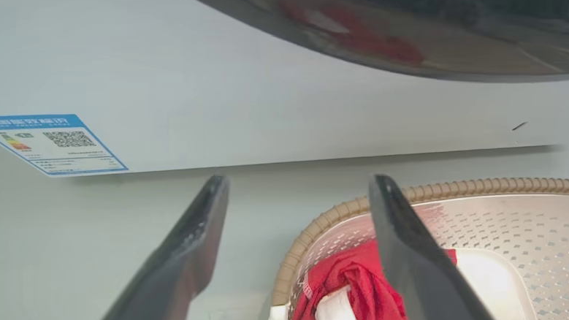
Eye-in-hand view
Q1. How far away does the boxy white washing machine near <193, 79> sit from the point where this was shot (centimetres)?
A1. About 22.0 centimetres.

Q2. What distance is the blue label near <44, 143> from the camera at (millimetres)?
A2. About 269 millimetres.

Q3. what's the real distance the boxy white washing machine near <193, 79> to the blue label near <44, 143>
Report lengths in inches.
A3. The distance is about 5.5 inches.

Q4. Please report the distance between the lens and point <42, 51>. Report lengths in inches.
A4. Around 7.3 inches.

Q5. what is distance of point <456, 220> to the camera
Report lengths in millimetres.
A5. Its depth is about 295 millimetres.

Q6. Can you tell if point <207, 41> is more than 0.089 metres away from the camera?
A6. Yep

